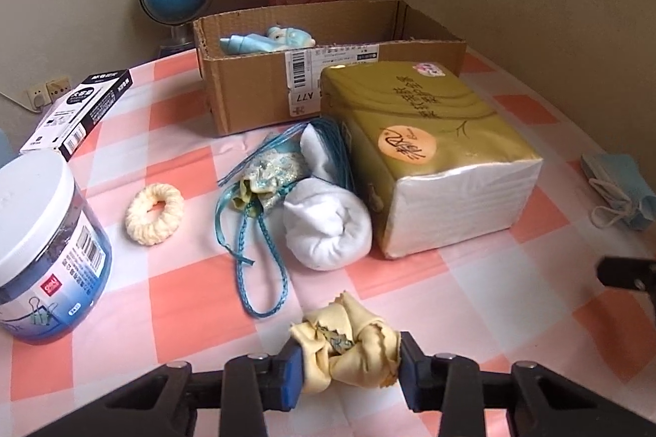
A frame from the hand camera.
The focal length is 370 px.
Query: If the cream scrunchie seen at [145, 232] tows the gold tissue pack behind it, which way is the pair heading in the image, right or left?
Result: left
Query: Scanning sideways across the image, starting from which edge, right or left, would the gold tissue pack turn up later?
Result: left
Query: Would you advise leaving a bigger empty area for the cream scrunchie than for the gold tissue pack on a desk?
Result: no
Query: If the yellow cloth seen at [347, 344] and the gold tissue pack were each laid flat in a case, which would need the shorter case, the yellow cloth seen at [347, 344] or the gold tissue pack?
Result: the yellow cloth
